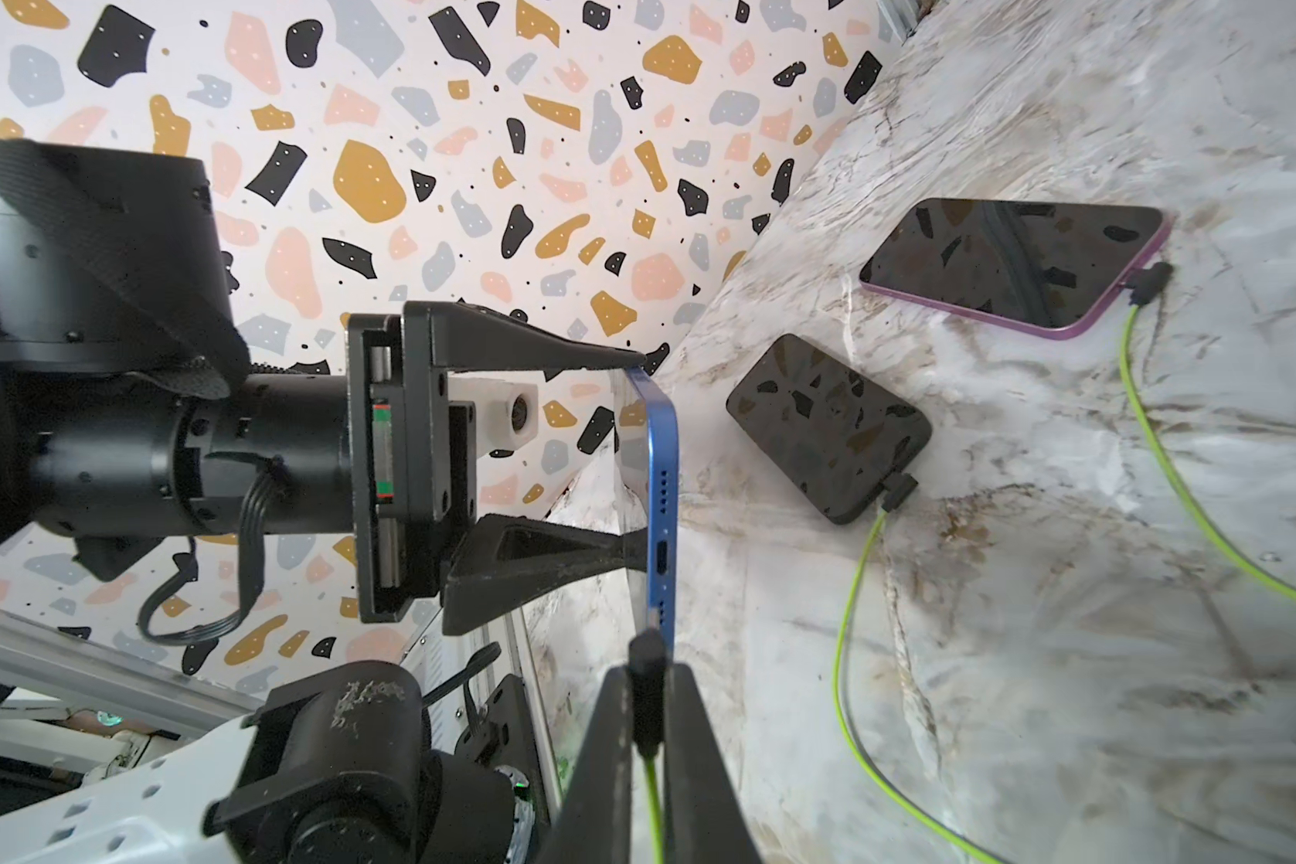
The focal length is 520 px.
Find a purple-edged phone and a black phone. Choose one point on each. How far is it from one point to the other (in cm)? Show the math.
Purple-edged phone: at (1028, 267), depth ~ 27.0 cm
Black phone: at (838, 430), depth ~ 30.0 cm
Offset across the image ~ 11.9 cm
Depth offset = 30.0 - 27.0 = 3.0 cm
Straight-line distance = sqrt(offset across the image**2 + depth offset**2) = sqrt(11.9**2 + 3.0**2) = 12.3 cm
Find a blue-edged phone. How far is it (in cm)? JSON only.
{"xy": [652, 424], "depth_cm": 12.6}
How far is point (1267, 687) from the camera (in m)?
0.14
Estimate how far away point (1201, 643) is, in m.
0.16
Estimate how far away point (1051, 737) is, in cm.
17.0
